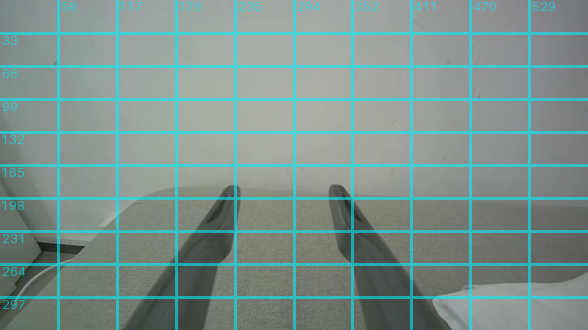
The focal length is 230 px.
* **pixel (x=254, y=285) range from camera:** 9.3 in
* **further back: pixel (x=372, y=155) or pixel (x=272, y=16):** pixel (x=372, y=155)
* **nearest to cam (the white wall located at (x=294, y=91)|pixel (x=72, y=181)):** the white wall located at (x=294, y=91)
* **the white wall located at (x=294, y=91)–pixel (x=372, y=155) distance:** 9.8 in
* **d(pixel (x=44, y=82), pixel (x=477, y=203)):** 38.2 in
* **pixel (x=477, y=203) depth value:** 16.6 in
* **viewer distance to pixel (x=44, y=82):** 19.0 in
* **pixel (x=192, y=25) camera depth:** 17.2 in
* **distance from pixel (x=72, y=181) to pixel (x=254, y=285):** 27.4 in
